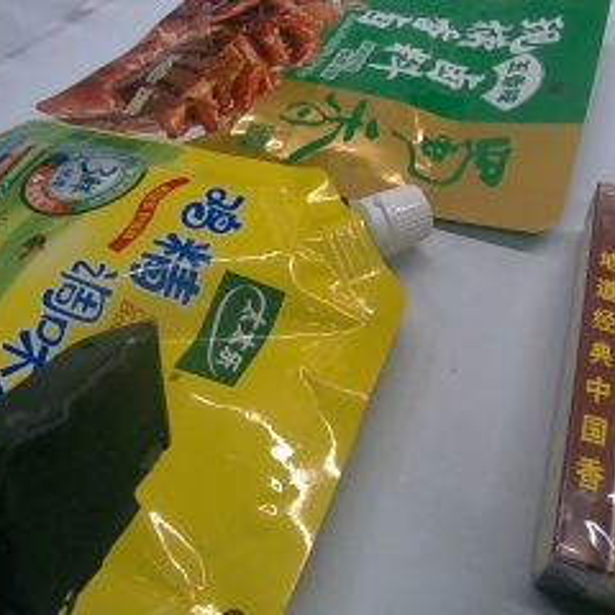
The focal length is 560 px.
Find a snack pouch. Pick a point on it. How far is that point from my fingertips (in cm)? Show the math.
Where the fingertips would meet: at (432, 339), depth ~ 11.2 cm
Snack pouch: at (395, 93), depth ~ 24.2 cm
Forward = object depth - fingertip depth = 24.2 - 11.2 = 13.0 cm
Right of the fingertips ~ -0.6 cm
Down from the fingertips ~ -9.9 cm
Straight-line distance = sqrt(forward**2 + right**2 + down**2) = sqrt(13.0**2 + (-0.6)**2 + (-9.9)**2) = 16.4 cm
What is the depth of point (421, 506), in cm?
14.5
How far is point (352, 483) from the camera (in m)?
0.15
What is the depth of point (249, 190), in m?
0.19
